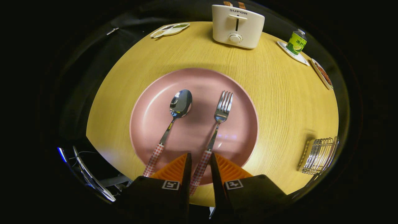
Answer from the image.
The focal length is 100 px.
(1) Depth reading at the fork located at (221, 109)? Roughly is fine.
Solution: approx. 157 millimetres
(2) What depth does the camera see the surface at (233, 63) at? Roughly is fine.
Solution: approx. 190 millimetres
(3) Estimate depth: the surface at (287, 139). Roughly is fine.
Solution: approx. 141 millimetres
(4) How far is it from the surface at (287, 139) over to the pink plate located at (149, 106)? Roughly is fine.
Solution: approx. 271 millimetres
(5) how far away is the spoon located at (179, 104) from the fork located at (221, 109)
Roughly is fine.
Solution: approx. 68 millimetres
